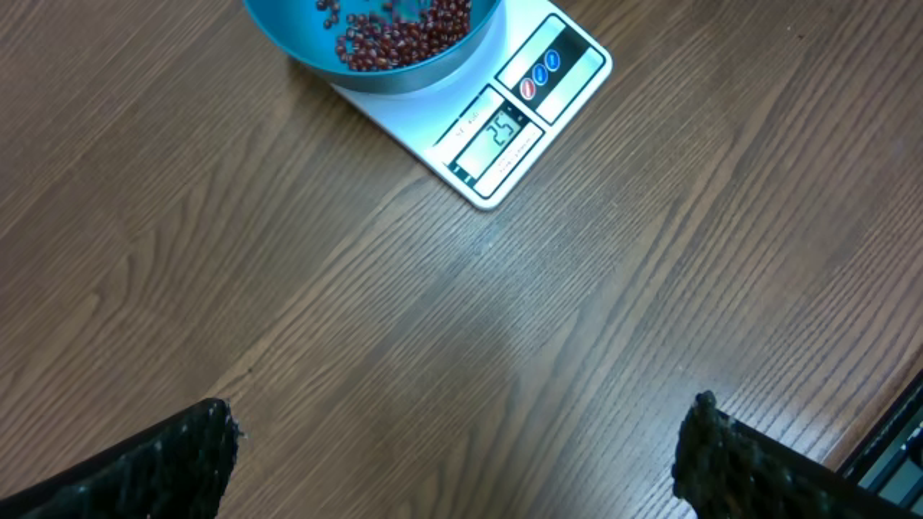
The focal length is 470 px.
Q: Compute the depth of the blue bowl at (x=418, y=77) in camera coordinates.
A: approximately 28.2 cm
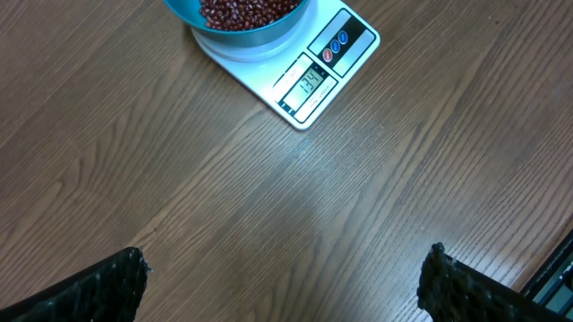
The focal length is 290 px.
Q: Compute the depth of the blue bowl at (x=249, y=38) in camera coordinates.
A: approximately 28.7 cm
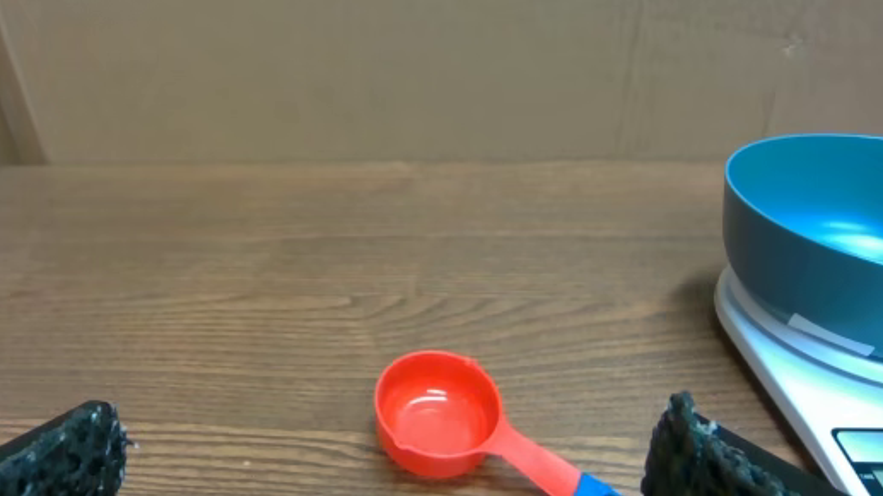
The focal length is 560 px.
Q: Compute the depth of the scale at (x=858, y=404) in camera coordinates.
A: approximately 27.0 cm
